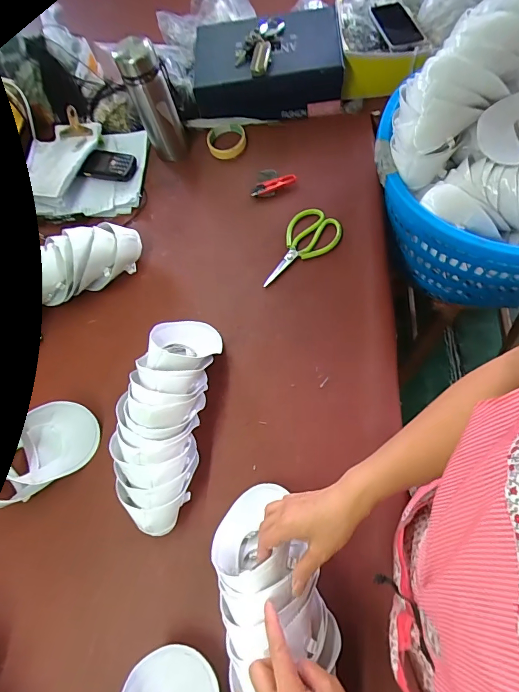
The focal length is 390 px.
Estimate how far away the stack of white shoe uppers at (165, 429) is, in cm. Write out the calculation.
Opposite edges: (188, 321), (143, 533)
Real size parallel to the image plane ≈ 34.8 cm
Apparent size = sqrt((188 - 143)^2 + (533 - 321)^2) = 217 px
Distance from the camera = focal length * real size / apparent size = 390 * 34.8 / 217 = 62.5 cm
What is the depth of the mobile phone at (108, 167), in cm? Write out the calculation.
Opposite edges: (84, 162), (136, 170)
Real size parallel to the image plane ≈ 12.0 cm
Apparent size = sqrt((136 - 84)^2 + (170 - 162)^2) = 53 px
Distance from the camera = focal length * real size / apparent size = 390 * 12.0 / 53 = 88.3 cm
